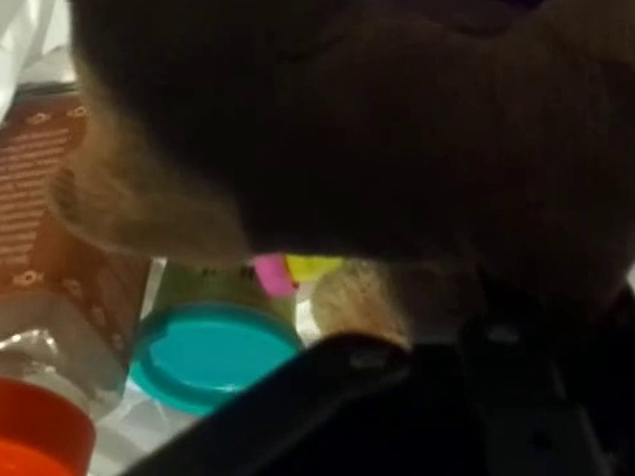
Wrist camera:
Prompt: How far back from the lens is the surface at (597, 82)? (in inches) Use a full sentence.
Response: Seen from the camera, the surface at (597, 82) lies at a depth of 5.2 in.

Prompt: Is the gap between the camera and the surface at (340, 79) smaller than 8 in?
Response: Yep.

Prompt: How far off is the surface at (364, 131) from whoever took this picture? (in inches) Use a full sentence.
Response: The distance between the lens and the surface at (364, 131) is 5.4 in.

Prompt: What's the range from the camera to the surface at (231, 66)? (in inches) Use a full sentence.
Response: The surface at (231, 66) appears at a camera distance of 5.5 in.

Prompt: How far is it from the surface at (231, 66) over to the surface at (340, 79)? (in inches) Use a full sentence.
Response: The segment joining the surface at (231, 66) and the surface at (340, 79) has a length of 0.6 in.

Prompt: Is the surface at (240, 51) less than 3.5 in from the camera?
Response: Nope.

Prompt: How much distance lies between the surface at (357, 78) and the surface at (240, 51), point to point? (in inches) Use a full sentence.
Response: The actual distance between the surface at (357, 78) and the surface at (240, 51) is close to 0.7 in.

Prompt: At what distance from the camera does the surface at (513, 348) appear? (in inches) Use a full sentence.
Response: The estimated depth of the surface at (513, 348) from the camera is 4.8 in.

